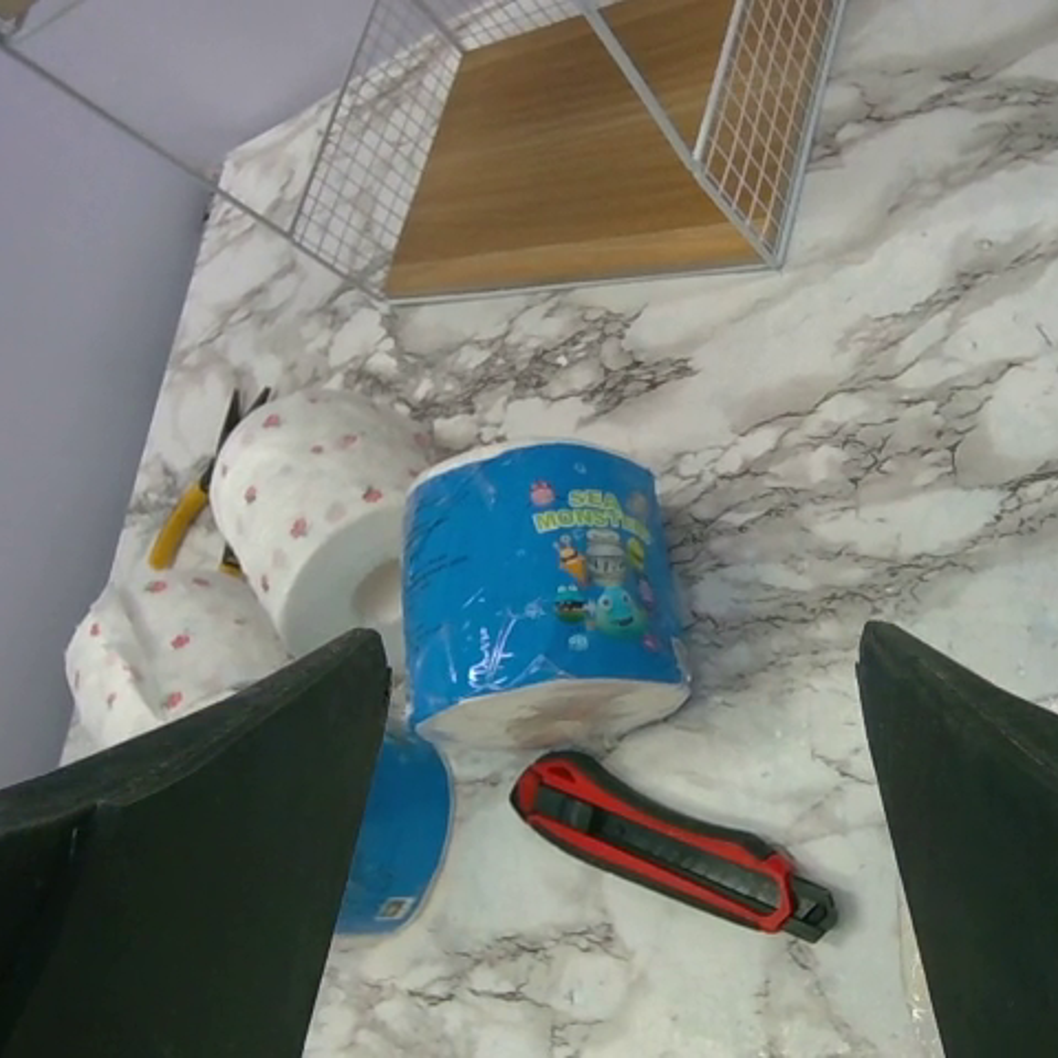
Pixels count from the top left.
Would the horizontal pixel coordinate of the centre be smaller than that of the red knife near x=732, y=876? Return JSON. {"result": "yes"}
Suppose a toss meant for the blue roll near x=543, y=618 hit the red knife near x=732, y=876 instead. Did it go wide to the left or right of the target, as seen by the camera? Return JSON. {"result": "right"}
